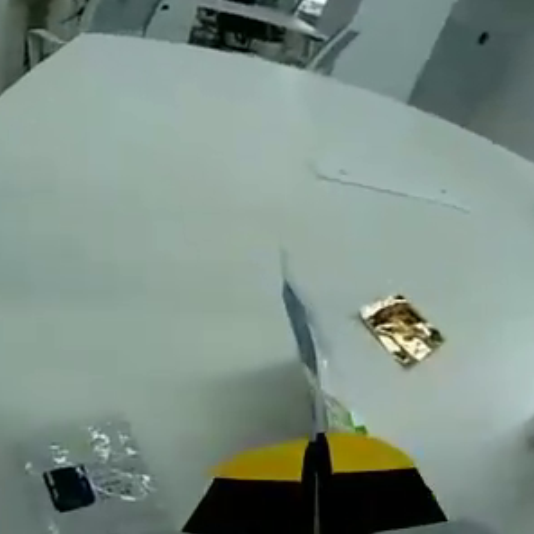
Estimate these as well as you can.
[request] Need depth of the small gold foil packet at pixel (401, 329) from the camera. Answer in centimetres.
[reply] About 30.3 cm
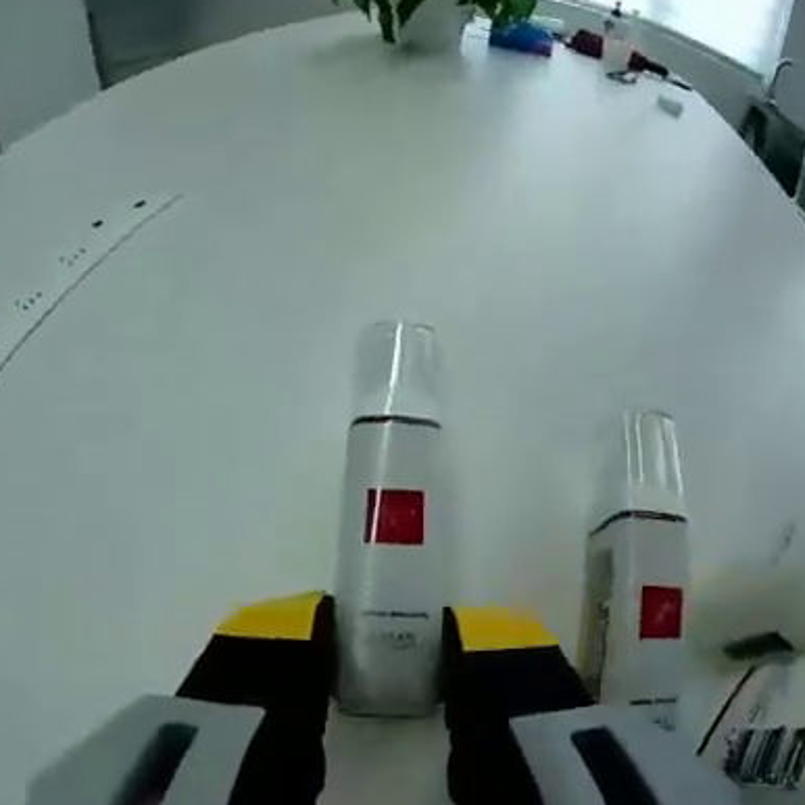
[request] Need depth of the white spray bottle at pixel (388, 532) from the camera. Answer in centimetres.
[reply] About 10.9 cm
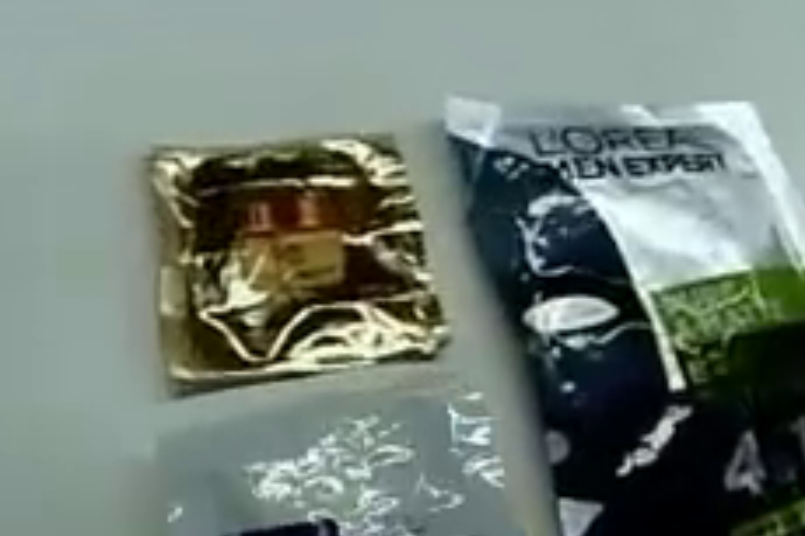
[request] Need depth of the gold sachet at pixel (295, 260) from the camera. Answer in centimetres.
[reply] About 17.2 cm
